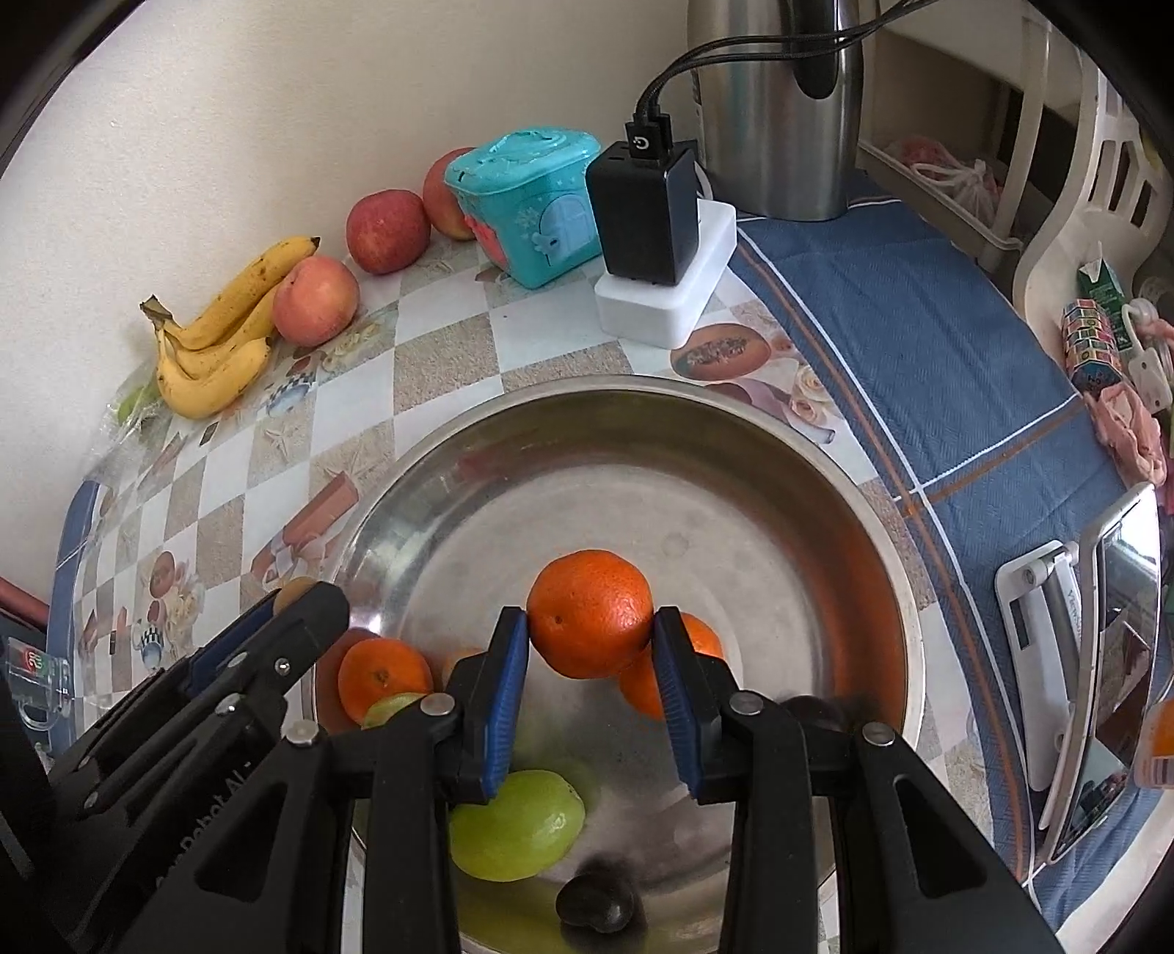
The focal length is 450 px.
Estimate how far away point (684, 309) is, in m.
0.202
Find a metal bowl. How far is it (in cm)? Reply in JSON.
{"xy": [783, 526], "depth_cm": 16.3}
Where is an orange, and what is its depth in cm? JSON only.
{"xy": [588, 613], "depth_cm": 11.2}
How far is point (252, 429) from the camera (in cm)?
27.2
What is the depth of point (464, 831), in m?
0.116
